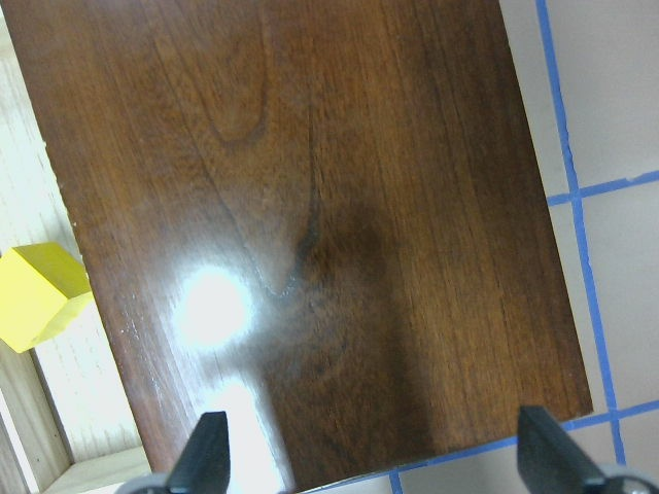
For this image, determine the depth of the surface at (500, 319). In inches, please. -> 10.8
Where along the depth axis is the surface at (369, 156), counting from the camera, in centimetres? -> 26.4
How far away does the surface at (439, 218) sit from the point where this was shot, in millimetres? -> 268
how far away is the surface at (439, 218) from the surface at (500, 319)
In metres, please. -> 0.069
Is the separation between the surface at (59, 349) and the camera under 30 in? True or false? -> true
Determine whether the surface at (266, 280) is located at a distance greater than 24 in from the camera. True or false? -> false
